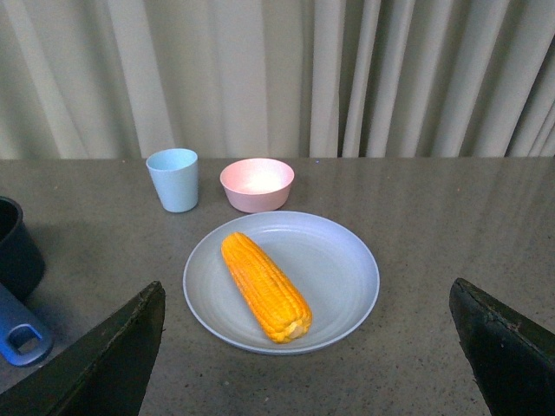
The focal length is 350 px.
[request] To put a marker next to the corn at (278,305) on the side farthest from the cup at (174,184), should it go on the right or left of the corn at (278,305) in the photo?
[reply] right
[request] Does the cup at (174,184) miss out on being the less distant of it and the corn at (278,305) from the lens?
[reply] yes
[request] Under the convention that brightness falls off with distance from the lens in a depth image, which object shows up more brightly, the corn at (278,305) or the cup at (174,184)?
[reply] the corn
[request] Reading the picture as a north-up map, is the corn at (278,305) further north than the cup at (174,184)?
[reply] no
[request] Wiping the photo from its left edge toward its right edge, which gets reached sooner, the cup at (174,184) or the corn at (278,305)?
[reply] the cup
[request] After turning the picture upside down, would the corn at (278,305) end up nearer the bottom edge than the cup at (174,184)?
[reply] no
